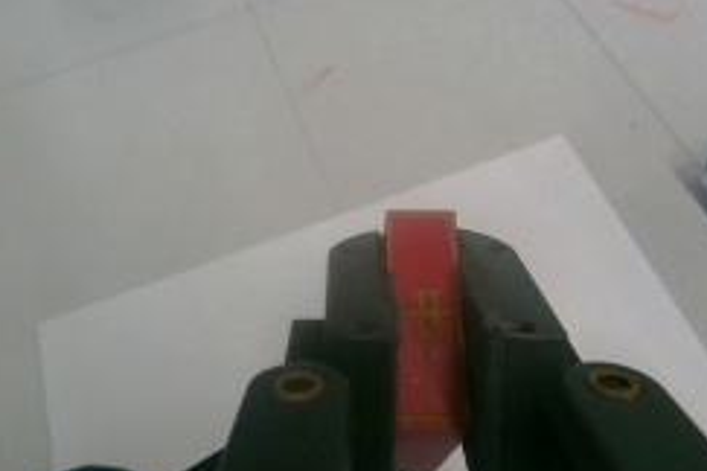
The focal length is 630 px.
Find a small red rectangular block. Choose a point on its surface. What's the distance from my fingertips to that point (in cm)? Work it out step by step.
Where the fingertips would meet: at (409, 286), depth ≈ 11.2 cm
Small red rectangular block: at (429, 338), depth ≈ 8.9 cm
Ahead = object depth − fingertip depth = 8.9 − 11.2 = -2.3 cm
Right of the fingertips ≈ 0.1 cm
Down from the fingertips ≈ 0.6 cm
Distance = √(ahead² + right² + down²) = √((-2.3)² + 0.1² + 0.6²) = 2.4 cm
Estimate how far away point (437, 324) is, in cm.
9.1
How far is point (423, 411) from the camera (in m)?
0.085
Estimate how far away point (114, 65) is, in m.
0.202
